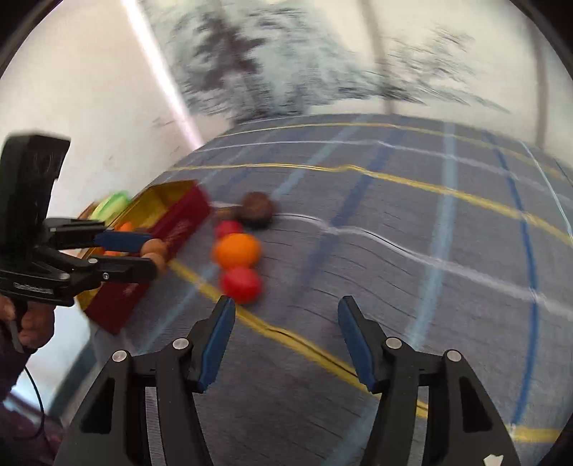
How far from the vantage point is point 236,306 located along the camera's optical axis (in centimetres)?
17.5

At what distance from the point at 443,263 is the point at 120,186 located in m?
1.250

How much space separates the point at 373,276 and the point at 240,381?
0.123 metres

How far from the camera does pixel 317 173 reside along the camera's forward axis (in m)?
0.291

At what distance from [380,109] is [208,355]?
71.6cm

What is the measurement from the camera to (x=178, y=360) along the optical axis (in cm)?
6.5

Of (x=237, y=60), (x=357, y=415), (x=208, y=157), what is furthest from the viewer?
(x=237, y=60)

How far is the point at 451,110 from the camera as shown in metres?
0.387

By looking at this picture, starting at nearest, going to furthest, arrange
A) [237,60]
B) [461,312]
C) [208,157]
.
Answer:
[461,312], [208,157], [237,60]

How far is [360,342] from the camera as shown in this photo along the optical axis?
0.076 m

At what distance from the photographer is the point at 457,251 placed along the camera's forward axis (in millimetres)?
146

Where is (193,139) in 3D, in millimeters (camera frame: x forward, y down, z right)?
(1083, -589, -518)

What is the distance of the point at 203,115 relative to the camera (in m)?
0.909

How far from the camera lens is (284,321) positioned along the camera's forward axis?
154 mm

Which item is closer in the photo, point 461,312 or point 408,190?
point 461,312

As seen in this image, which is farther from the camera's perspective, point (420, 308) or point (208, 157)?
point (208, 157)

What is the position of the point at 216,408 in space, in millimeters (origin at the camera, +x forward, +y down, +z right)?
(114, 112, -47)

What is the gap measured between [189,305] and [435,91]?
708mm

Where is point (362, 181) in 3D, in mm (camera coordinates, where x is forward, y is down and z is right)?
(249, -76, 95)

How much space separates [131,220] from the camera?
0.337 m

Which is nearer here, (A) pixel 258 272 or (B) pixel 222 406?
(B) pixel 222 406

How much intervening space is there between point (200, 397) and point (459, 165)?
39.4 centimetres

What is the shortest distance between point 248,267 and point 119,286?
0.152m
